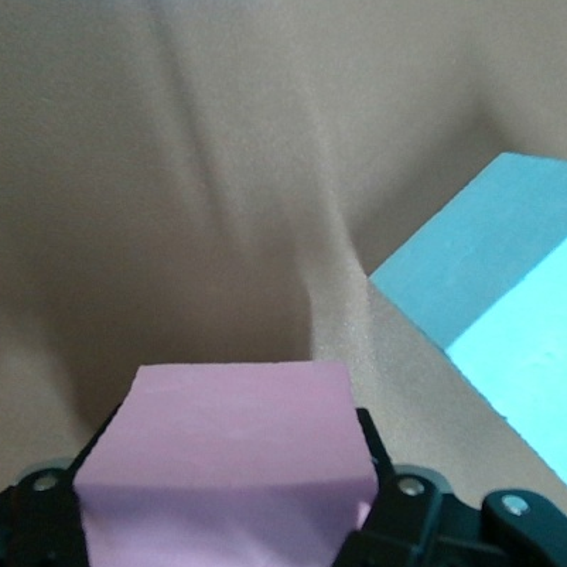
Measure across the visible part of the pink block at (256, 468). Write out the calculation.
Physical size ≈ 6.2 cm
Endpoints: (81, 468), (372, 468)
Size in the image = 372 - 81 = 291 px
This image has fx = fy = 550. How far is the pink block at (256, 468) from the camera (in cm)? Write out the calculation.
Depth = focal length · physical size / size in the image = 550 · 6.2 / 291 = 11.7 cm
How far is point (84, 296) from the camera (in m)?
0.171
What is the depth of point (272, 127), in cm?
16.7
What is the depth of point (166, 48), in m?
0.158
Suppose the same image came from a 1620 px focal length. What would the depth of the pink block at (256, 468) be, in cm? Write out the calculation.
Depth = focal length · physical size / size in the image = 1620 · 6.2 / 291 = 34.5 cm
